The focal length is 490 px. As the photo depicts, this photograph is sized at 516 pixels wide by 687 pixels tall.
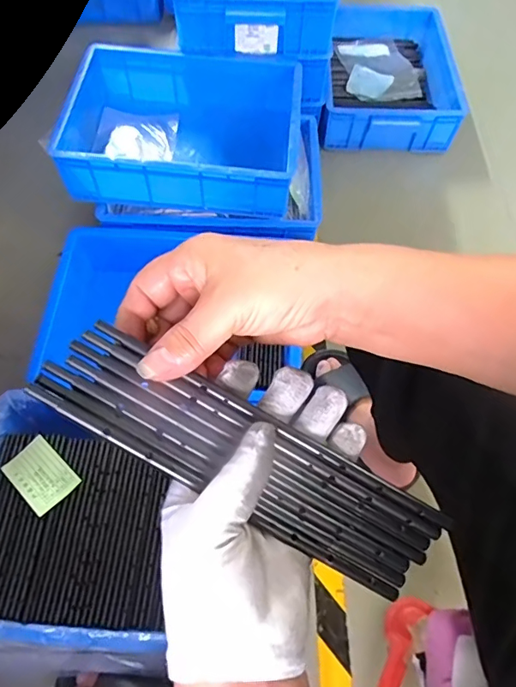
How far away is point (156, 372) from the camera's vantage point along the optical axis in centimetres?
24.7

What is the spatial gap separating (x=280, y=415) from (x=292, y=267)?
0.271 feet

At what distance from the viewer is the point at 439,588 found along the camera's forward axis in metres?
0.702

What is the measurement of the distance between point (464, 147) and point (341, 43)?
0.476 m

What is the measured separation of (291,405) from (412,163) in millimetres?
1025

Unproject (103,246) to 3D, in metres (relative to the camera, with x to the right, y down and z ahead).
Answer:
(-0.272, -0.171, 0.855)

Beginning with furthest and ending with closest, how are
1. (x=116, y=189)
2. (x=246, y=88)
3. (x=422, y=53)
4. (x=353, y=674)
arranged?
1. (x=422, y=53)
2. (x=246, y=88)
3. (x=116, y=189)
4. (x=353, y=674)

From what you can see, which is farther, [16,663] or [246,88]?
[246,88]

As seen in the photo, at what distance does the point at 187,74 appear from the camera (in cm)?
97.0

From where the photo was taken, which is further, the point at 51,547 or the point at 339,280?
the point at 51,547

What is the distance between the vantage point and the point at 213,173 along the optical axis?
2.621ft

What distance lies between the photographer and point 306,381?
0.892ft

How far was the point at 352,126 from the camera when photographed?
1.069 m

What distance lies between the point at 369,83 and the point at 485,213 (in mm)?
426

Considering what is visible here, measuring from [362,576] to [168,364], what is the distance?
0.156 m

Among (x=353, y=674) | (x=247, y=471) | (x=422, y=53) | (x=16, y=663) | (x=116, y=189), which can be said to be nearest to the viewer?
(x=247, y=471)

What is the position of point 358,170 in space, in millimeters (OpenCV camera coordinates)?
(239, -411, 1153)

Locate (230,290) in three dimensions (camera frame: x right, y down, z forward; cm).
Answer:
(-1.4, -2.6, 24.4)

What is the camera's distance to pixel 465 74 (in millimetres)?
2048

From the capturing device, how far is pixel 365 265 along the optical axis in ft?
0.837

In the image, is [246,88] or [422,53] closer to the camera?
[246,88]

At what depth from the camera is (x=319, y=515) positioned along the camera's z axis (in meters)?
0.266

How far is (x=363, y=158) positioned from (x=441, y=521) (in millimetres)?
1023
